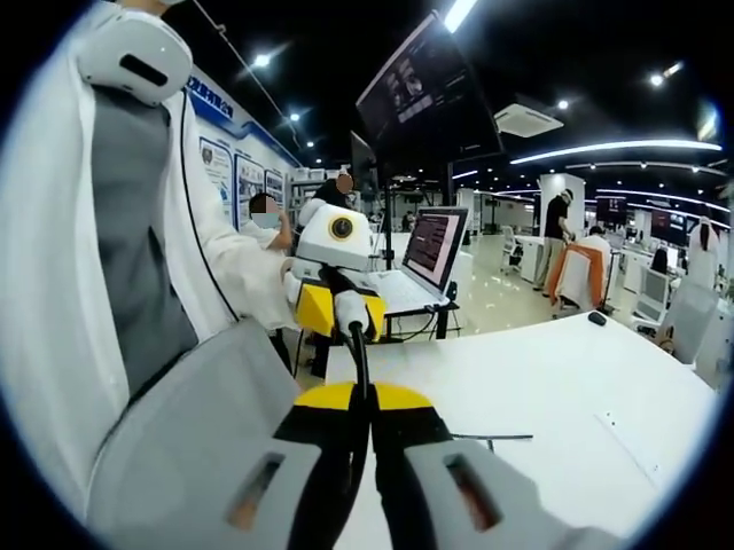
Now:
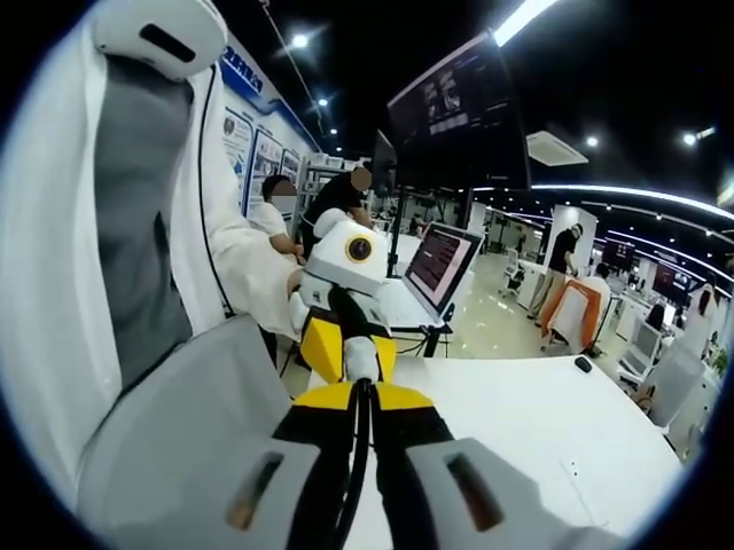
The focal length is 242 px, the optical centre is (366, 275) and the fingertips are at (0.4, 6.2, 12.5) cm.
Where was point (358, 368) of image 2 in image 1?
[347, 311]
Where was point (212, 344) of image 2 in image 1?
[218, 348]
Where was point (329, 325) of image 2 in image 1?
[320, 289]
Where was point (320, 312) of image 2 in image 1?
[311, 281]
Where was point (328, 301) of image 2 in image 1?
[318, 275]
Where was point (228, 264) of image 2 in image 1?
[224, 269]
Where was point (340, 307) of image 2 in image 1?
[329, 278]
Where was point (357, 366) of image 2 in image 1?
[346, 310]
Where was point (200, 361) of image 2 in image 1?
[207, 365]
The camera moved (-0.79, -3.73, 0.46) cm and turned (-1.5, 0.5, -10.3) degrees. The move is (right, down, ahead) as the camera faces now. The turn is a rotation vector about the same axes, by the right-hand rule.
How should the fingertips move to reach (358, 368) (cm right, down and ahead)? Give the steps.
Same point in image 1: (347, 311)
Lens distortion: small
Without the rotation = (347, 311) rotated by (1.5, -0.5, 10.3) degrees = (339, 300)
Disparity in y = 300 - 368 = -68 px
Pixels from centre = 300 - 275 = 25 px
Depth = (focal length × move down - pixels from centre × move ahead) / disparity = (242 × (-3.73) - 25 × 0.46) / (-68) = (-902.66 - 11.5) / (-68) = -914.16 / (-68) = 13.4 cm
Right of the camera ≈ -0.5 cm
Down from the camera ≈ 5.4 cm
Offset = (right, down, depth) - fingertips = (-0.5, 5.4, 13.4) - (0.4, 6.2, 12.5) = (-0.9, -0.8, 0.9) cm
Would closing now pinch that exact spot? maybe
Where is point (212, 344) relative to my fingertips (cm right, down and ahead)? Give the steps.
Same point in image 1: (218, 348)
Lens distortion: too large to triangulate
Depth ≈ 26.8 cm
Right of the camera ≈ -20.6 cm
Down from the camera ≈ 9.2 cm
Offset = (right, down, depth) - fingertips = (-20.6, 9.2, 26.8) - (0.4, 6.2, 12.5) = (-21.0, 3.0, 14.3) cm
Would closing now pinch that exact spot? no
